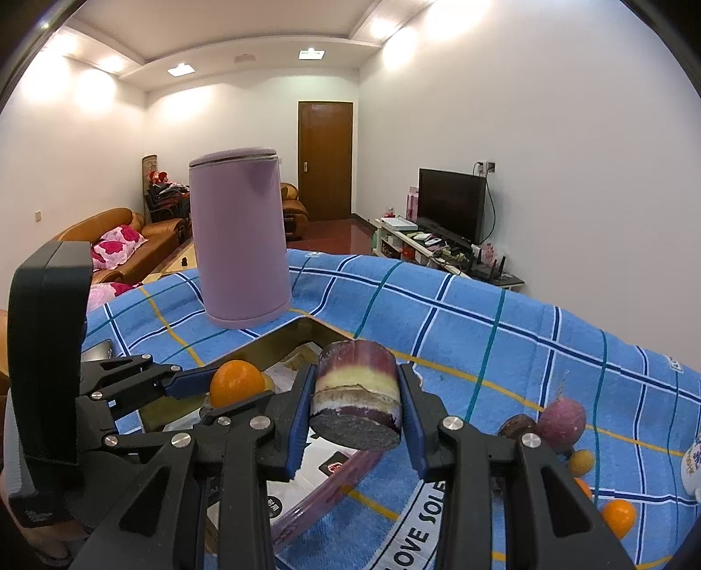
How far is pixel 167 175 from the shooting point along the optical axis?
3143 mm

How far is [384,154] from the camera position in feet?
9.696

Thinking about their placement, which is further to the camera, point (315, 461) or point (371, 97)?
point (371, 97)

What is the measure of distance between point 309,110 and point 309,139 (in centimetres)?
51.9

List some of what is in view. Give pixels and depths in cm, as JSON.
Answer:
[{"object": "purple radish", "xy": [562, 421], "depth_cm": 15.6}, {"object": "sugarcane chunk", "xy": [357, 395], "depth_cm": 9.0}, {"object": "blue checked cloth", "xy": [482, 316], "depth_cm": 29.4}]

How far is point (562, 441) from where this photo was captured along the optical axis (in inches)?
5.89

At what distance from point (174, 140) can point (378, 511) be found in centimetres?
479.3

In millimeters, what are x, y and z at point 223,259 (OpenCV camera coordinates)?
(-160, -53, 299)

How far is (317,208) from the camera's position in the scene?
13.853 ft

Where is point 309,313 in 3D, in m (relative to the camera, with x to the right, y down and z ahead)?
(-0.063, 0.015, 0.374)

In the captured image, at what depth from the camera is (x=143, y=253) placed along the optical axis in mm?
1940

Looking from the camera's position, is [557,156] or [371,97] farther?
[371,97]

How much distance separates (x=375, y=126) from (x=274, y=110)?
5.392ft

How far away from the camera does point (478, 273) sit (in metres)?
1.335

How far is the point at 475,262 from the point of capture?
145.5 centimetres

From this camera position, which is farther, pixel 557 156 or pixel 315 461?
pixel 557 156

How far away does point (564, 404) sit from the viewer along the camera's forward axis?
0.165 m

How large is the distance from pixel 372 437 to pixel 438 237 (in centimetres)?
198.0
